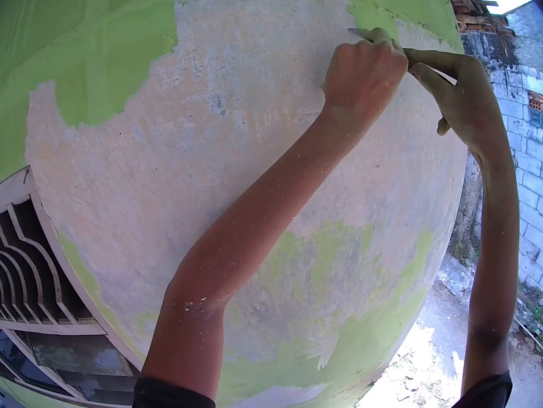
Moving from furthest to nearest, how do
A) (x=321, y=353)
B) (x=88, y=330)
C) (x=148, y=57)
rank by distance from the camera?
(x=321, y=353) → (x=88, y=330) → (x=148, y=57)

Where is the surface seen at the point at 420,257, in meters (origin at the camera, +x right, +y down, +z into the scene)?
(0.374, 0.125, 0.459)

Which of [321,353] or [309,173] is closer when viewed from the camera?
[309,173]

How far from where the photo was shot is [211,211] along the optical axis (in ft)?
0.871

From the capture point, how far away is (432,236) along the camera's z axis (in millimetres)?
451

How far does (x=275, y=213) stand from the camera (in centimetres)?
20.8

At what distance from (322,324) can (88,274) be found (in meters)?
0.446

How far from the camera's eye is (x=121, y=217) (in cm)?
22.7

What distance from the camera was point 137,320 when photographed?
283 mm

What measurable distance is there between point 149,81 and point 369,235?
0.394 meters

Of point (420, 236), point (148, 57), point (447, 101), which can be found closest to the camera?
point (447, 101)

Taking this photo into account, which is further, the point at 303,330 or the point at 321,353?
the point at 321,353

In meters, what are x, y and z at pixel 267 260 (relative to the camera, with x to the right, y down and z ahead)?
(-0.005, 0.081, 0.317)

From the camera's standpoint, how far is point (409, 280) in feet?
1.577

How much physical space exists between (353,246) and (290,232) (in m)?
0.128

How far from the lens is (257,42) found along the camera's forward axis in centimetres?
20.6

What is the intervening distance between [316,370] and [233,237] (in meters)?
0.593

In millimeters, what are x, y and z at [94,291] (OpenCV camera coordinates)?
(-267, 129, 242)

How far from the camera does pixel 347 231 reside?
0.344 metres

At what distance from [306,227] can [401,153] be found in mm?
204

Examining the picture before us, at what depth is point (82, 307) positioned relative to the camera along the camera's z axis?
0.271 m

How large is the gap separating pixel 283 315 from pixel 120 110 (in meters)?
0.399

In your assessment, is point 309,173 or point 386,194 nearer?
point 309,173
